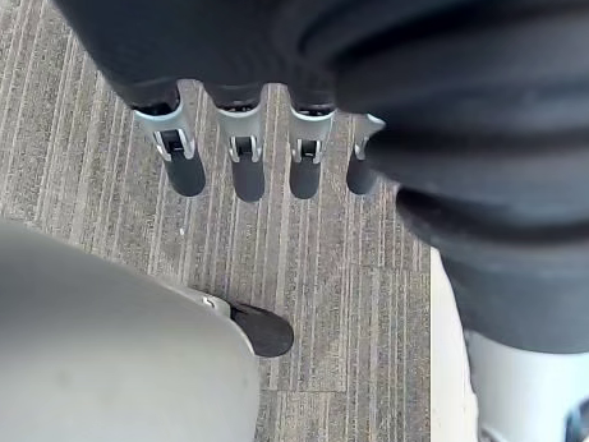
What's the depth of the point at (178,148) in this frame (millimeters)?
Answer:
172
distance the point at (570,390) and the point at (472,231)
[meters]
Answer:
0.04
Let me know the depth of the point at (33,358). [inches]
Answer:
3
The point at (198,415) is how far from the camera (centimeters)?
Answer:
10
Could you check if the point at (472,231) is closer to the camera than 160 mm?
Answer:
yes
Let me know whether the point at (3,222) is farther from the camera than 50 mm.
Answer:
yes
